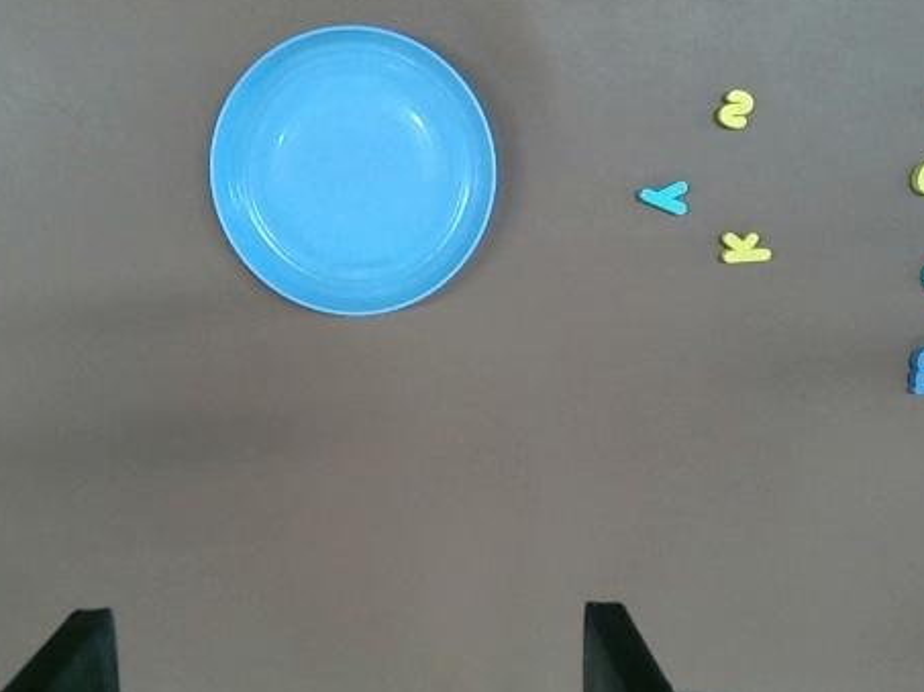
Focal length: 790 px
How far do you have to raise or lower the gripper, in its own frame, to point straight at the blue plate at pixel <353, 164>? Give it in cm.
14 cm up

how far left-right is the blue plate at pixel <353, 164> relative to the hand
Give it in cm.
3 cm to the left

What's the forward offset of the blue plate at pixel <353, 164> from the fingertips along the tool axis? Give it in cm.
approximately 41 cm

